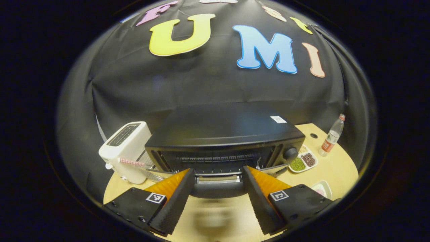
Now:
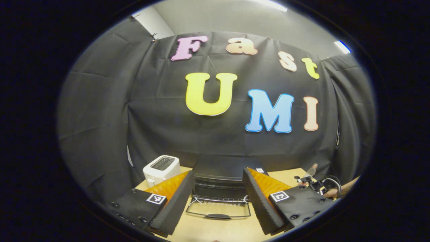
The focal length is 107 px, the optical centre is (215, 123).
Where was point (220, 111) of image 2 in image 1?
[197, 45]
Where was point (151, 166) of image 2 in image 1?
[109, 143]
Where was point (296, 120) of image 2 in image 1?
[299, 61]
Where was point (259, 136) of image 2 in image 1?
[258, 76]
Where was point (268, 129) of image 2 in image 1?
[268, 66]
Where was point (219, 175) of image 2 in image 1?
[205, 134]
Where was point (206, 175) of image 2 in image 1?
[178, 139]
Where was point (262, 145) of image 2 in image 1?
[265, 89]
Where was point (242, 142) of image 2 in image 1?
[235, 85]
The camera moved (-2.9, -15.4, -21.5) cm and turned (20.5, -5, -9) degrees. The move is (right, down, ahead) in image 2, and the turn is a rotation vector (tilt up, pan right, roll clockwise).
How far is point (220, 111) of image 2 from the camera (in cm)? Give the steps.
In image 1: (197, 45)
Lens distortion: too large to triangulate
Depth by eye ≈ 68.9 cm
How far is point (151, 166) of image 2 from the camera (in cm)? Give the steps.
In image 1: (109, 143)
Lens distortion: too large to triangulate
Depth by eye ≈ 45.1 cm
